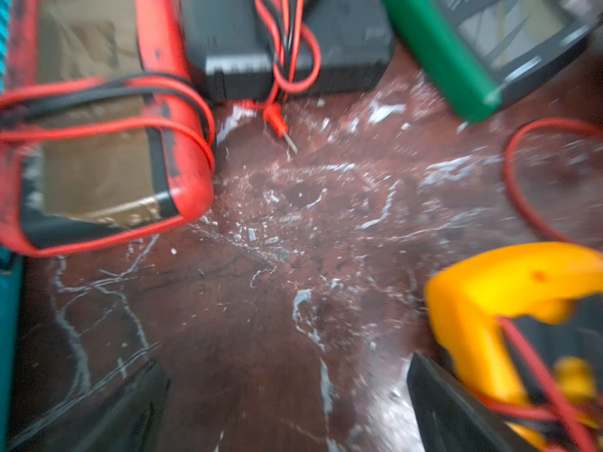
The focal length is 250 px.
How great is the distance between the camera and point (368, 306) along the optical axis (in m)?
0.138

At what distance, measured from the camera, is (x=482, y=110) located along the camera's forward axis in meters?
0.154

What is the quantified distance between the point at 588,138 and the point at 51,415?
34.0 centimetres

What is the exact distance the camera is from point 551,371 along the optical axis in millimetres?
96

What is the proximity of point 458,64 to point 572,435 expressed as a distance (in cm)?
16.5

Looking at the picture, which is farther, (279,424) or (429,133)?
(429,133)

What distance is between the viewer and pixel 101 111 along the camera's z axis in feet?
0.356

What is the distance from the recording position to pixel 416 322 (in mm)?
137

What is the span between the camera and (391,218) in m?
0.151

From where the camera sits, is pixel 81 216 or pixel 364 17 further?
pixel 364 17

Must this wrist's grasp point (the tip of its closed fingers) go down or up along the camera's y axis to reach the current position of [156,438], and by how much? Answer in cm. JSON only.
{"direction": "down", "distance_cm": 1.9}

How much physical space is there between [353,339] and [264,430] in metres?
0.059

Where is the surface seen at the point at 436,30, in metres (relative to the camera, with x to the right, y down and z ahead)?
(0.080, -0.109, 0.154)

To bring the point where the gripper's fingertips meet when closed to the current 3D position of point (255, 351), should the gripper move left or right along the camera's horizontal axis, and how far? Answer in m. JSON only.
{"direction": "left", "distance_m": 0.018}

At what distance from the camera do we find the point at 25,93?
0.326ft

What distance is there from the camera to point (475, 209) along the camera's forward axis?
156mm

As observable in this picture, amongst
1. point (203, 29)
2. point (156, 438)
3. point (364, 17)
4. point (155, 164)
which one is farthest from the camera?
point (364, 17)

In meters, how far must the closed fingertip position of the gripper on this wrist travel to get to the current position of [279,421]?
0.047

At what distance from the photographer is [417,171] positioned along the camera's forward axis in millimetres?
160

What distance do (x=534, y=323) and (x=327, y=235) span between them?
0.091m

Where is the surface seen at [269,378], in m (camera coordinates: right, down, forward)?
(-0.016, 0.071, 0.126)

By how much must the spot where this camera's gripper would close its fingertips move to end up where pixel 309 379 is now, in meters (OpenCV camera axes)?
(0.009, 0.022, 0.032)

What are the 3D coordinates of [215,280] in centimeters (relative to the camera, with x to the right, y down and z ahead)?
(-4.7, 2.8, 13.6)

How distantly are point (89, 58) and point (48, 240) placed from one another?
0.282ft

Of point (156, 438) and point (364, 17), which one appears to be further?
point (364, 17)

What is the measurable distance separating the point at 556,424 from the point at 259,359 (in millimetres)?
114

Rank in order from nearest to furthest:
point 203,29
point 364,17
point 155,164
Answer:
point 155,164 → point 203,29 → point 364,17
